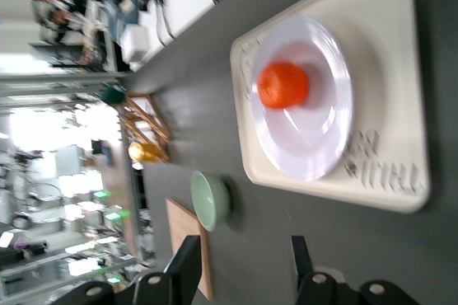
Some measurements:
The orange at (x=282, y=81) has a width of 7.1 cm.
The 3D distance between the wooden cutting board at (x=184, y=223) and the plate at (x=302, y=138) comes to 68.8 cm.
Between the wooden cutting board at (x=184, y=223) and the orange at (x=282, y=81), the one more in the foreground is the orange.
